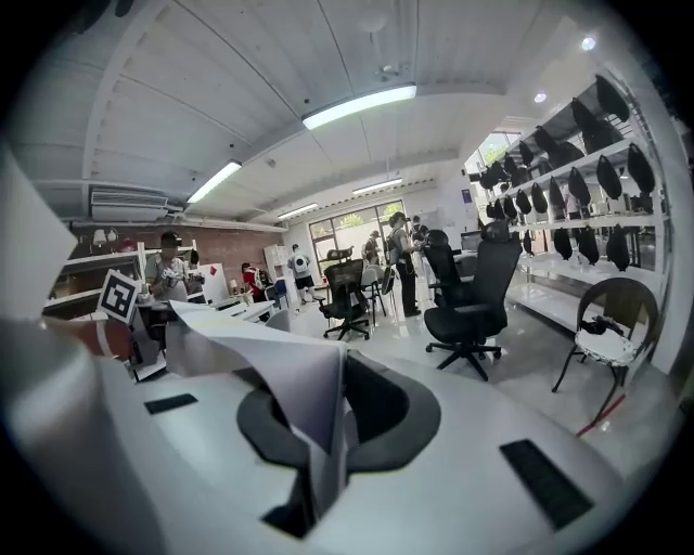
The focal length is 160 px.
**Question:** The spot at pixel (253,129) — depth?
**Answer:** About 146.9 centimetres from the camera.

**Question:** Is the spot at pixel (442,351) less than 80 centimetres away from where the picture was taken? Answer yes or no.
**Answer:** No

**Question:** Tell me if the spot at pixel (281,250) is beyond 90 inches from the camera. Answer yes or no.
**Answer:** Yes

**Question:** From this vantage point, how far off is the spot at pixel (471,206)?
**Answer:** The camera is 403.6 centimetres from the spot at pixel (471,206).

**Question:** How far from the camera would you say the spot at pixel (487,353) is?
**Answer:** The depth is 108.1 centimetres.

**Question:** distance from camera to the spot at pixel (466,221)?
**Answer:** That's 416.3 centimetres.

